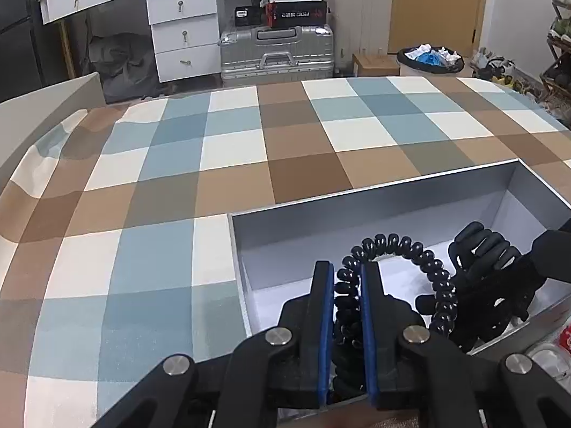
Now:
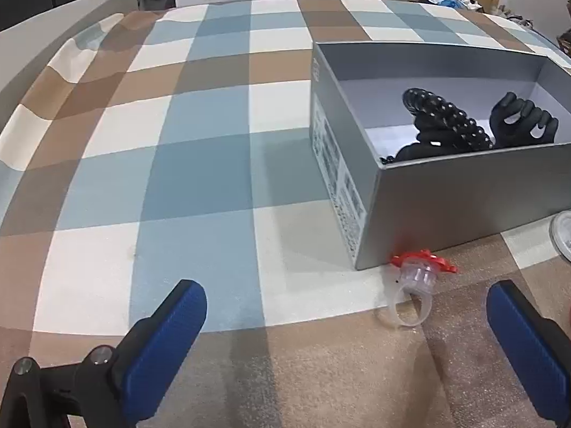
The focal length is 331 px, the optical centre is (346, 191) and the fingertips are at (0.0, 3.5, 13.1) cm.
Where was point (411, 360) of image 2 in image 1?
out of view
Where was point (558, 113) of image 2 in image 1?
[526, 230]
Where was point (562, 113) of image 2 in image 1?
[532, 224]
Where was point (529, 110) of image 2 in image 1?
[492, 243]
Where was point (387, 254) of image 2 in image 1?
out of view
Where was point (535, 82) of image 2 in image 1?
[506, 191]
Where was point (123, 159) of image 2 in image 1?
[78, 307]
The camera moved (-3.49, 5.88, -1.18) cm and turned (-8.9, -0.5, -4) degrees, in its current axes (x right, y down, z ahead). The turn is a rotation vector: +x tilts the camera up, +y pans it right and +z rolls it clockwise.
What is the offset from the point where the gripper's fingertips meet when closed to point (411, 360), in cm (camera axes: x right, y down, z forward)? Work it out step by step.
In image 1: out of view, so can't triangulate
Depth ≈ 11.7 cm
Right of the camera ≈ 2.6 cm
Down from the camera ≈ 6.7 cm
From the fingertips = (right, down, depth) − fingertips = (2.6, 6.7, 11.7) − (0.0, 3.5, 13.1) = (2.6, 3.2, -1.4) cm
Between the fingers? no
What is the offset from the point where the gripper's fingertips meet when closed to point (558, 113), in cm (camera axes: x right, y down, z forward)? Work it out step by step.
In image 1: (526, 230)
Lens distortion: too large to triangulate
Depth ≈ 20.2 cm
Right of the camera ≈ 15.6 cm
Down from the camera ≈ -5.7 cm
From the fingertips = (right, down, depth) − fingertips = (15.6, -5.7, 20.2) − (0.0, 3.5, 13.1) = (15.6, -9.2, 7.1) cm
Between the fingers? no
